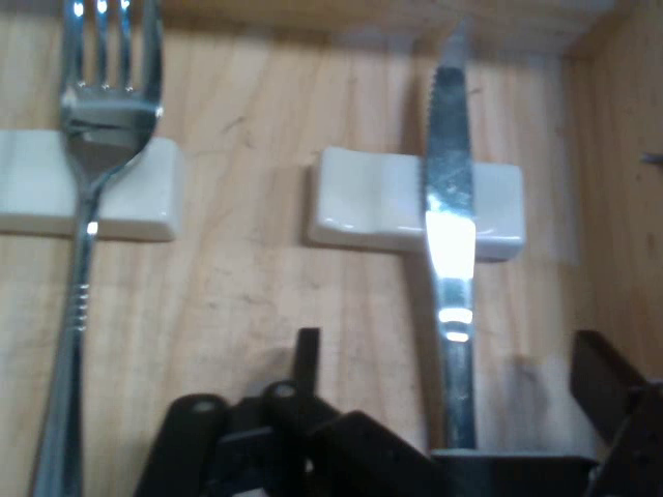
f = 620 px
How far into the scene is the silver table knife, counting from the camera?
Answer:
Close to 21.4 cm.
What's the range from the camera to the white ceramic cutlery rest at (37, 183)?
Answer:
Roughly 20.4 cm from the viewpoint.
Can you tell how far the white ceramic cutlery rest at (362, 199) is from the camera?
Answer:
I'd say 21.6 cm.
